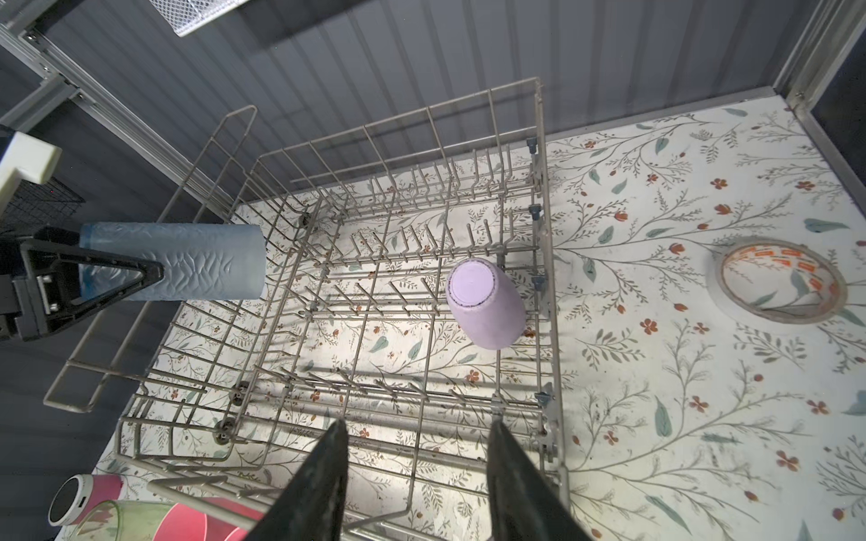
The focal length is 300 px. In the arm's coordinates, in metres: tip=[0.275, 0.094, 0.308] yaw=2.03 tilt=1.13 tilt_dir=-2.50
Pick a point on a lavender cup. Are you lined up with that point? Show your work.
Lavender cup: at (485, 303)
Spot straight below the gripper: (517, 480)
Error right in the picture ≈ 0.012 m, after correcting for the viewing angle (in raw pixels, the point is left of the landing spot)
Error up in the picture ≈ 0.118 m
Picture right, in the arm's axes = (cos(yaw), sin(yaw)) = (cos(2.03), sin(2.03)) = (-0.443, 0.896)
Picture up, in the arm's axes = (-sin(yaw), cos(yaw)) = (-0.896, -0.443)
Move = error right · picture right + error up · picture up = 0.012 · (-0.443, 0.896) + 0.118 · (-0.896, -0.443) = (-0.111, -0.042) m
New position = tip + move = (0.275, 0.094) + (-0.111, -0.042) = (0.164, 0.052) m
Length of the move = √((-0.111)² + (-0.042)²) = 0.119 m
Lined up (within 0.02 m)? 0.119 ≥ 0.02, so no
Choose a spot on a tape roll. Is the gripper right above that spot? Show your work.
Tape roll: at (777, 288)
Spot straight below the gripper: (517, 480)
Error right in the picture ≈ 0.296 m
Error up in the picture ≈ 0.149 m
Picture right, in the arm's axes = (cos(yaw), sin(yaw)) = (cos(2.03), sin(2.03)) = (-0.443, 0.896)
Picture up, in the arm's axes = (-sin(yaw), cos(yaw)) = (-0.896, -0.443)
Move = error right · picture right + error up · picture up = 0.296 · (-0.443, 0.896) + 0.149 · (-0.896, -0.443) = (-0.265, 0.199) m
New position = tip + move = (0.275, 0.094) + (-0.265, 0.199) = (0.010, 0.293) m
Length of the move = √((-0.265)² + 0.199²) = 0.331 m
Lined up (within 0.02 m)? 0.331 ≥ 0.02, so no
